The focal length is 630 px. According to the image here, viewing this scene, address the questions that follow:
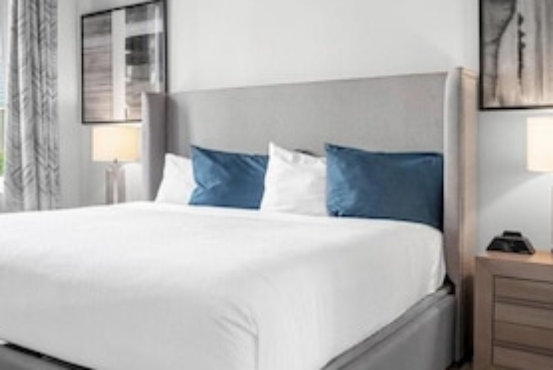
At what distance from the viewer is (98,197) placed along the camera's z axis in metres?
4.96

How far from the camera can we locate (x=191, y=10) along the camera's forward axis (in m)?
4.35

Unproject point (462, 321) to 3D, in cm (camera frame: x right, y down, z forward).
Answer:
(84, 64, 324)

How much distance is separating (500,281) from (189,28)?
8.49 feet

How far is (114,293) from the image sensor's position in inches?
68.2

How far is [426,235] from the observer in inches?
117

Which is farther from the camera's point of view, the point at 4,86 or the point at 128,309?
the point at 4,86

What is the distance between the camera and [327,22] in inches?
151

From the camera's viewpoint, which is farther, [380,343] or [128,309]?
[380,343]

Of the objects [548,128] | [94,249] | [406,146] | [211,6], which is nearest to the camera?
[94,249]

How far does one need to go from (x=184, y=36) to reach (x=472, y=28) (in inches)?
75.3

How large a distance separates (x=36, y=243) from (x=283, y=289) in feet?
3.00

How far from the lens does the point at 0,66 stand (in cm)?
434

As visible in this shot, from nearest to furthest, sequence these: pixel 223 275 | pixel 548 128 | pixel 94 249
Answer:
pixel 223 275 → pixel 94 249 → pixel 548 128

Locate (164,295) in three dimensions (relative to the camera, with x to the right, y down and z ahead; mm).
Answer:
(-303, 293, 1659)

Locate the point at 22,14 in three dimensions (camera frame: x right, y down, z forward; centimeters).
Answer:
(-186, -126, 433)

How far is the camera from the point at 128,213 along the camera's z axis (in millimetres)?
3172

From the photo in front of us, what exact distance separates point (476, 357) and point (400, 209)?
0.70 m

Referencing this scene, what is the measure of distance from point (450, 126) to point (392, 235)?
758 mm

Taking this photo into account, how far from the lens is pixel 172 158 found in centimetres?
407

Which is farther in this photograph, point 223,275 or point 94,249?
point 94,249

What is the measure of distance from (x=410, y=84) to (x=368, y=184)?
2.13 feet

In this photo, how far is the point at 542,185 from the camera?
130 inches
